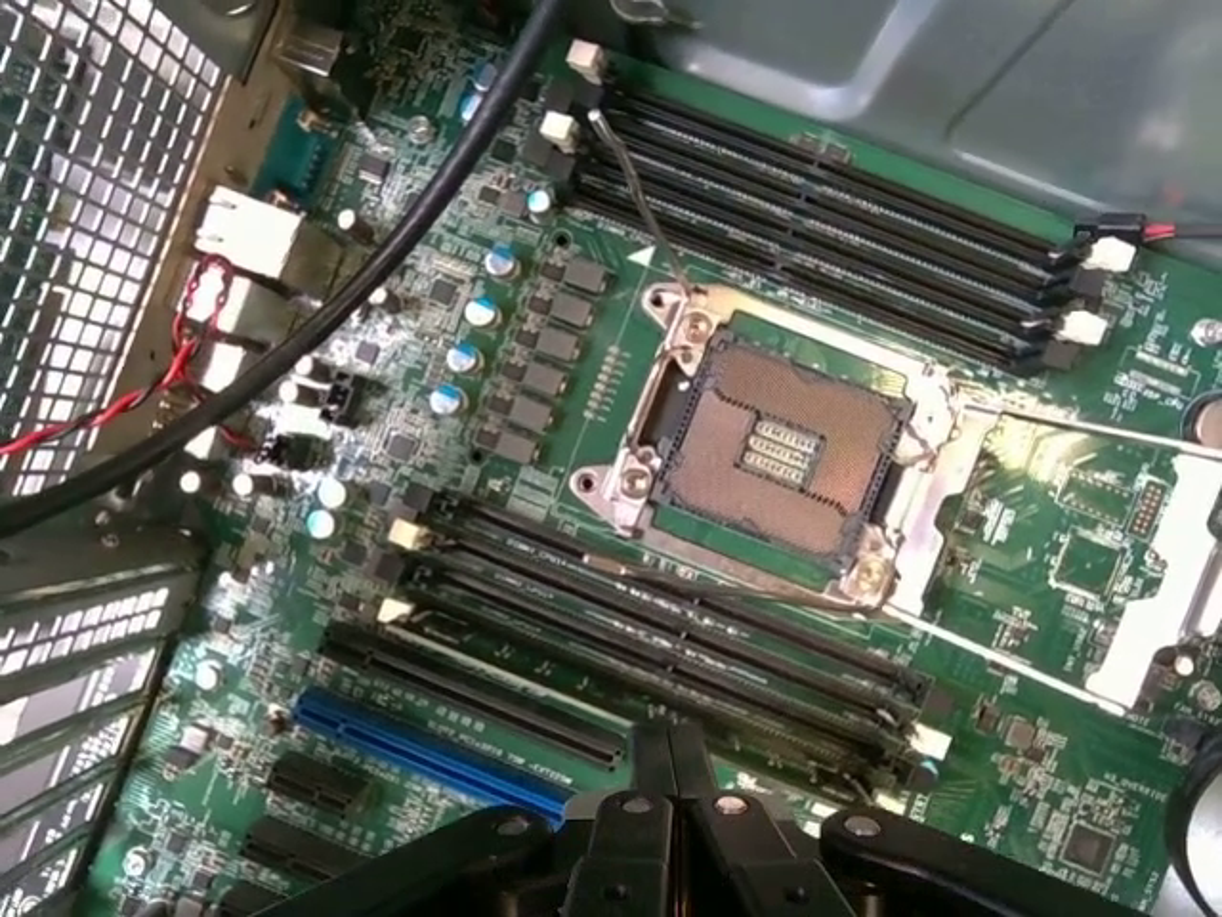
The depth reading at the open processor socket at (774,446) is 211 mm.
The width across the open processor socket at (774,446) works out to 85 mm.
